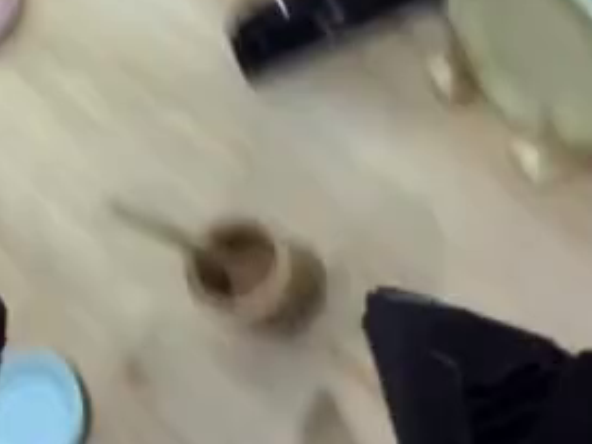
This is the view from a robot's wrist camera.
[request] I'd like the distance from the camera to the point at column 42, row 181. (in centimeters) Leave out the unit.
[reply] 51.6
[request] does the container at pixel column 255, row 277 sit further than 20 cm away from the lens
Write 1 for yes and 0 for no.
[reply] 1
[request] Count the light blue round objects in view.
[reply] There is one light blue round object.
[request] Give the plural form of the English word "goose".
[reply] The plural of "goose" is "geese".
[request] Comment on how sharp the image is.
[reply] The image is quite blurry, apparently from motion.
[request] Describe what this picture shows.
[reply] A blurry view looks down on a pale wood-like surface holding a small brown cup-like container with a thin stick-like handle poking out, a light blue round object, a glossy black object and a pale green item with rounded feet, with a dark gripper part at the lower right.
